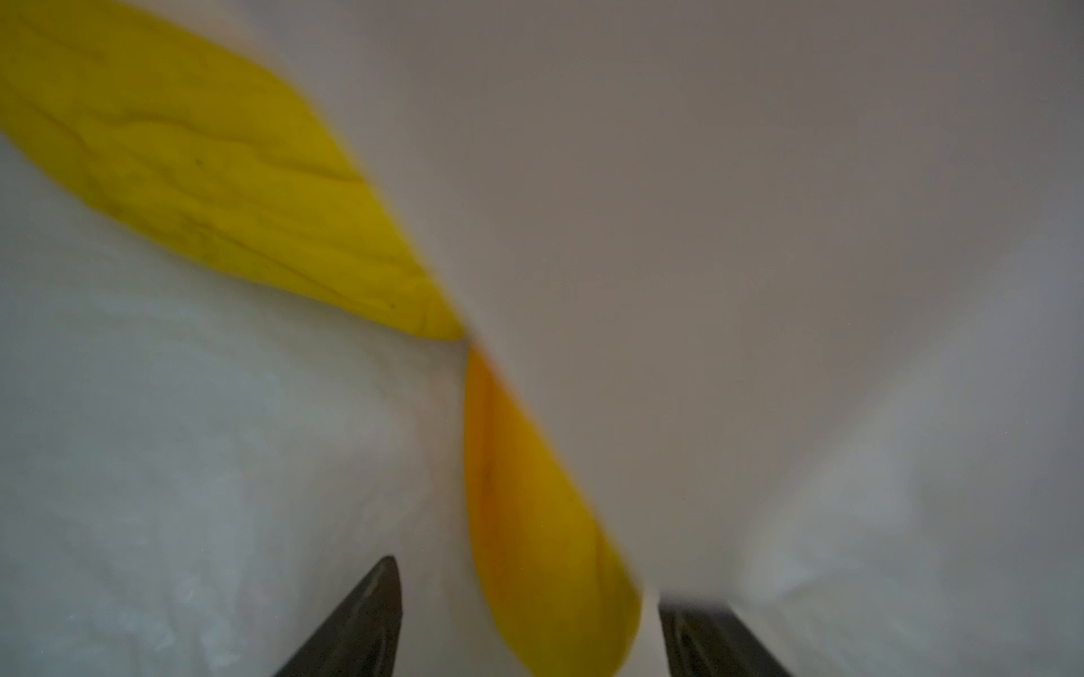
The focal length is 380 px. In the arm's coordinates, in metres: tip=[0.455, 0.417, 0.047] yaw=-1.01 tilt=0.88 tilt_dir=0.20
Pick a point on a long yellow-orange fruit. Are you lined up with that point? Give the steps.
Long yellow-orange fruit: pixel (562, 596)
Going straight down, the gripper lands at: (489, 559)
Offset right in the picture ≈ 0.017 m
Offset up in the picture ≈ -0.007 m
Picture right, in the arm's axes = (cos(yaw), sin(yaw)) = (cos(-1.01), sin(-1.01)) = (0.532, -0.847)
Picture up, in the arm's axes = (-sin(yaw), cos(yaw)) = (0.847, 0.532)
Move = offset right * picture right + offset up * picture up = 0.017 * (0.532, -0.847) + (-0.007) * (0.847, 0.532) = (0.003, -0.018) m
New position = tip + move = (0.455, 0.417) + (0.003, -0.018) = (0.458, 0.399) m
Length of the move = sqrt(0.003^2 + (-0.018)^2) = 0.018 m
Lined up (within 0.02 m)? 0.018 < 0.02, so yes
